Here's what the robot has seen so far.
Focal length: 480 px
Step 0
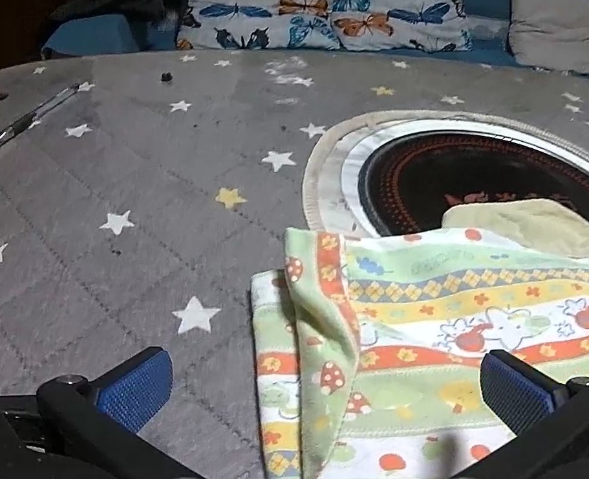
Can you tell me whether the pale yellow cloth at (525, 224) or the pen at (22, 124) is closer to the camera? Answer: The pale yellow cloth sits closer.
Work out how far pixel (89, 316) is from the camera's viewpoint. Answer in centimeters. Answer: That's 23.0 centimeters.
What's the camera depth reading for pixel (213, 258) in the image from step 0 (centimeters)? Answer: I'd estimate 27.0 centimeters.
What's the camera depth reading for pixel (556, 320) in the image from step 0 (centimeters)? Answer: 20.6 centimeters, roughly.
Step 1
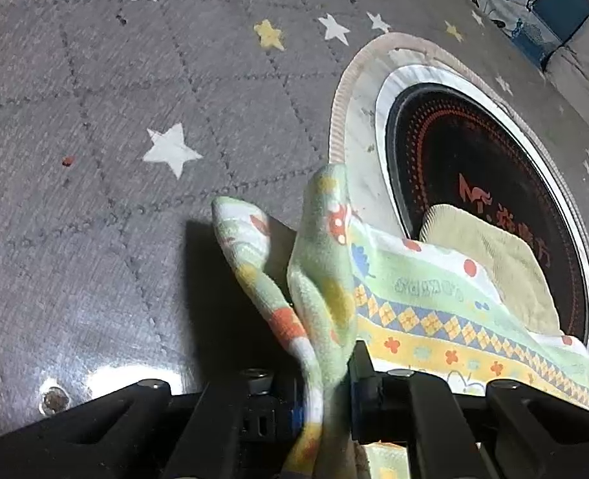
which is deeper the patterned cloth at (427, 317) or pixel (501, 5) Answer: Pixel (501, 5), it's more distant.
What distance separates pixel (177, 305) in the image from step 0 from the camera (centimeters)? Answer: 24.0 centimeters from the camera.
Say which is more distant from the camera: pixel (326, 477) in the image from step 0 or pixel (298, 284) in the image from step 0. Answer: It's pixel (298, 284) in the image from step 0.
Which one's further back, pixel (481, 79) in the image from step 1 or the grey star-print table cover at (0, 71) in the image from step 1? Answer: Pixel (481, 79) in the image from step 1 is farther.
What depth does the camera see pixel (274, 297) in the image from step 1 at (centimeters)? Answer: Pixel (274, 297) in the image from step 1 sits about 14.5 centimeters away.
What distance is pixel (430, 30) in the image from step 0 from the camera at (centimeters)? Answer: I'd estimate 177.5 centimeters.
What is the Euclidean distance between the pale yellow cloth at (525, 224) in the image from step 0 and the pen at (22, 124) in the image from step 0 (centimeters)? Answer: It comes to 43.7 centimeters.
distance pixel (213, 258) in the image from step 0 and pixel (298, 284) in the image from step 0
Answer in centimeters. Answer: It comes to 7.0 centimeters.
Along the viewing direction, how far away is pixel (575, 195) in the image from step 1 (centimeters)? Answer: Its depth is about 42.8 centimeters.
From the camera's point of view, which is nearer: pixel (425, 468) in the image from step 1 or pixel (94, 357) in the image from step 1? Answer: Closer: pixel (425, 468) in the image from step 1
